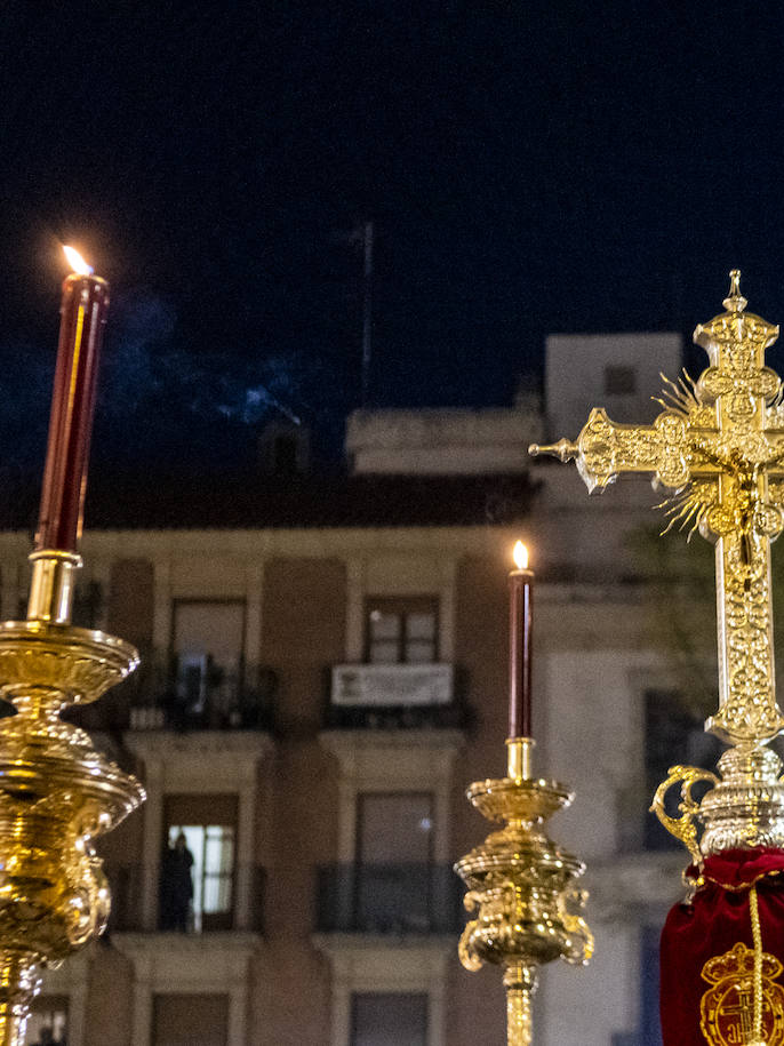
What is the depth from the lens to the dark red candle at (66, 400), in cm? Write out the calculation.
Edge pixels: (87, 263), (58, 551)
True size across the line of sight ~ 33.9 cm
Size in the image = sqrt((87 - 58)**2 + (551 - 263)**2) = 289 px
Focal length ~ 4500 px
Depth = focal length * true size / size in the image = 4500 * 33.9 / 289 = 527.9 cm
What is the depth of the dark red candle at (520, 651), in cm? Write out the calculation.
Edge pixels: (522, 542), (520, 738)
True size across the line of sight ~ 30.2 cm
Size in the image = sqrt((522 - 520)**2 + (738 - 542)**2) = 196 px
Depth = focal length * true size / size in the image = 4500 * 30.2 / 196 = 693.4 cm
